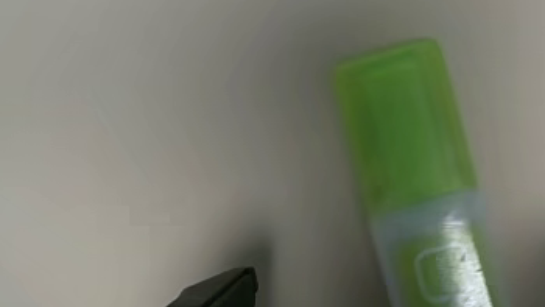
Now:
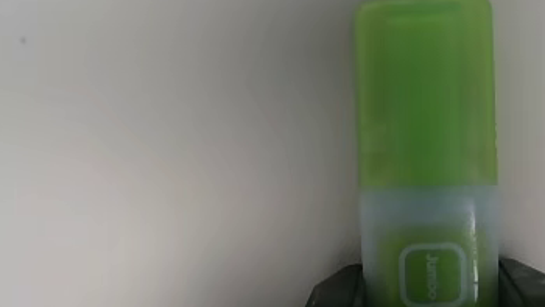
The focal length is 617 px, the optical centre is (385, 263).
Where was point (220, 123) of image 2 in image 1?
[259, 131]
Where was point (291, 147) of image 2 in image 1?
[321, 152]
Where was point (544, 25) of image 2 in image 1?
[538, 54]
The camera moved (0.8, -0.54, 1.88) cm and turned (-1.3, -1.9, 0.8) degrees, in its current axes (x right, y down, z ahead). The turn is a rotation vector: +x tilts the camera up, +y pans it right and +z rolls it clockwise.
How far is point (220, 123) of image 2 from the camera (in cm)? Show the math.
Same point in image 1: (259, 131)
Lens distortion: small
Corrected for the turn = (259, 131) rotated by (1.3, 1.9, -0.8) degrees = (278, 119)
Parallax in x = 278 - 220 = 58 px
Pixels from centre = 278 - 385 = -107 px
Depth = (focal length * move right - pixels from centre * move ahead) / parallax = (617 * 0.8 - (-107) * 1.88) / 58 = (493.6 - (-201.16)) / 58 = 694.76 / 58 = 12.0 cm
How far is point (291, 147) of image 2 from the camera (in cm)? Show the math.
Same point in image 1: (321, 152)
Lens distortion: small
Corrected for the turn = (321, 152) rotated by (1.3, 1.9, -0.8) degrees = (340, 139)
Parallax in x = 340 - 291 = 49 px
Pixels from centre = 340 - 385 = -45 px
Depth = (focal length * move right - pixels from centre * move ahead) / parallax = (617 * 0.8 - (-45) * 1.88) / 49 = (493.6 - (-84.6)) / 49 = 578.2 / 49 = 11.8 cm
